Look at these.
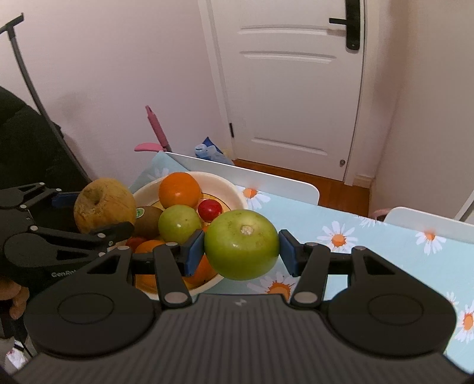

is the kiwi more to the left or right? left
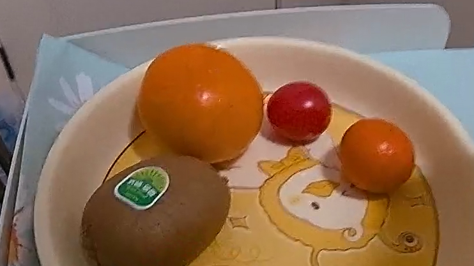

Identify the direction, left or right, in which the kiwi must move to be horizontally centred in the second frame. right
